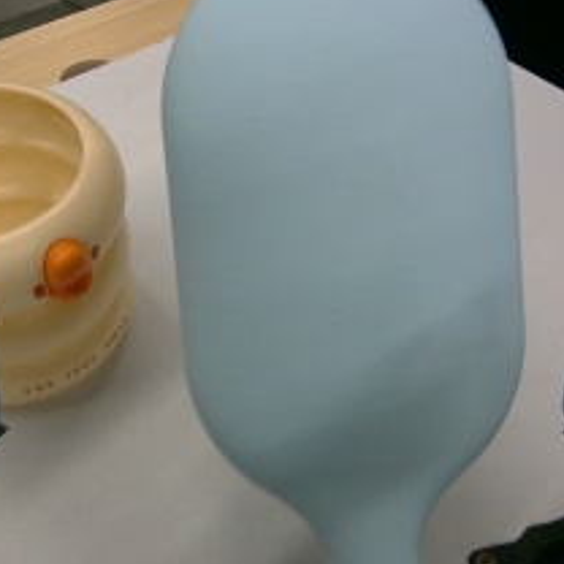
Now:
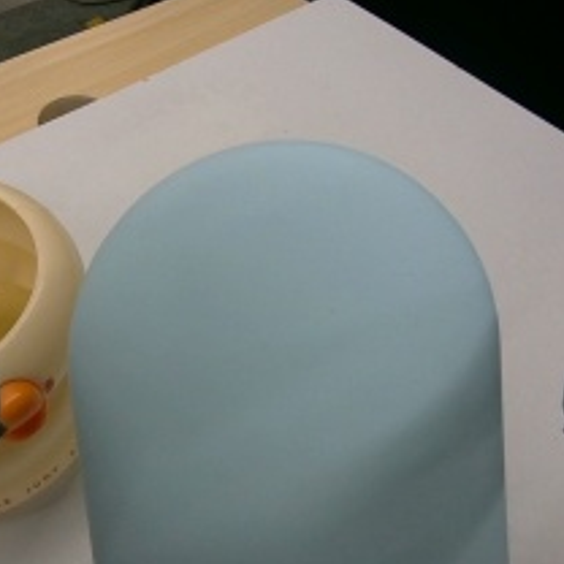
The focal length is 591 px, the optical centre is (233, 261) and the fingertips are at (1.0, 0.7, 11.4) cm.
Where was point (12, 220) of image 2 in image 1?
[57, 128]
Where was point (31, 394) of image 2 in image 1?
[80, 254]
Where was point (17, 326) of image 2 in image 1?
[65, 200]
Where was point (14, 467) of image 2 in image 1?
[60, 340]
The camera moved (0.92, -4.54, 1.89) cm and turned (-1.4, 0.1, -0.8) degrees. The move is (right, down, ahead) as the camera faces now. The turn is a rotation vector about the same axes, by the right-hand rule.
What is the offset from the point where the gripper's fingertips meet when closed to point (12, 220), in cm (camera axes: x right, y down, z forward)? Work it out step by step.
In image 1: (57, 128)
Lens distortion: small
Corrected for the turn = (57, 128) rotated by (1.4, -0.1, 0.8) degrees = (57, 110)
Parallax in y = 110 - 220 = -110 px
Pixels from centre = 110 - 261 = -151 px
Depth = (focal length * move down - pixels from centre * move ahead) / parallax = (591 * (-4.54) - (-151) * 1.89) / (-110) = (-2683.14 - (-285.39)) / (-110) = -2397.75 / (-110) = 21.8 cm
Right of the camera = (x - centre x) * depth / focal length = (12 - 233) * 21.8 / 591 = -8.2 cm
Down from the camera = (y - centre y) * depth / focal length = (220 - 261) * 21.8 / 591 = -1.5 cm
From the fingertips = (right, down, depth) - fingertips = (-8.2, -1.5, 21.8) - (1.0, 0.7, 11.4) = (-9.2, -2.2, 10.4) cm
Between the fingers? no
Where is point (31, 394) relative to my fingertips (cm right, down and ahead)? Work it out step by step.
In image 1: (80, 254)
Lens distortion: small
Corrected for the turn = (80, 254) rotated by (1.4, -0.1, 0.8) degrees = (79, 237)
Parallax in y = 237 - 394 = -157 px
Pixels from centre = 237 - 261 = -24 px
Depth = (focal length * move down - pixels from centre * move ahead) / parallax = (591 * (-4.54) - (-24) * 1.89) / (-157) = (-2683.14 - (-45.36)) / (-157) = -2637.78 / (-157) = 16.8 cm
Right of the camera = (x - centre x) * depth / focal length = (31 - 233) * 16.8 / 591 = -5.7 cm
Down from the camera = (y - centre y) * depth / focal length = (394 - 261) * 16.8 / 591 = 3.8 cm
From the fingertips = (right, down, depth) - fingertips = (-5.7, 3.8, 16.8) - (1.0, 0.7, 11.4) = (-6.7, 3.1, 5.4) cm
Between the fingers? no
